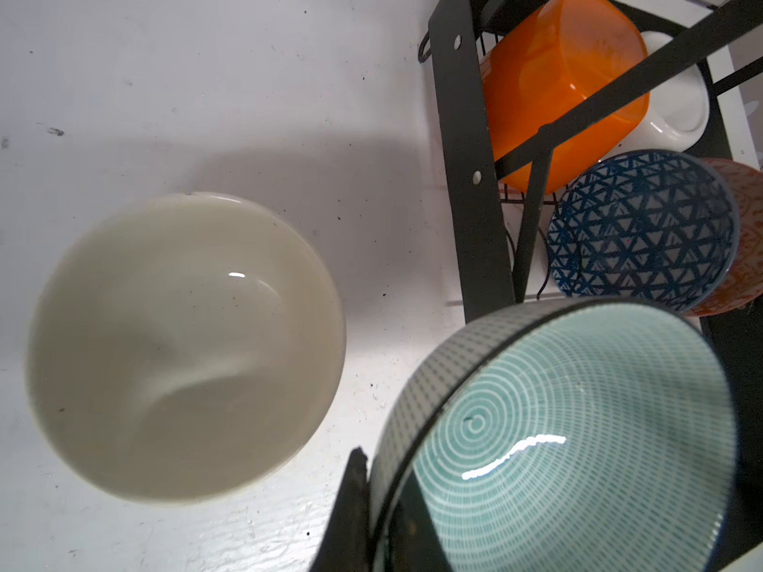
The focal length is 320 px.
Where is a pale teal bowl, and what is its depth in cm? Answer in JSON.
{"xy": [565, 446], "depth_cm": 12.3}
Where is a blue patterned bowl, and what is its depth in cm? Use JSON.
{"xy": [638, 223], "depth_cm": 25.6}
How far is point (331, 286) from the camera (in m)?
0.145
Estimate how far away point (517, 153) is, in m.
0.185
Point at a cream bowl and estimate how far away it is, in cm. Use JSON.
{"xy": [181, 346], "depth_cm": 17.7}
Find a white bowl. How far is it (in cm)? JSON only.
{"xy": [678, 114], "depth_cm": 26.7}
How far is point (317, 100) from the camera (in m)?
0.245
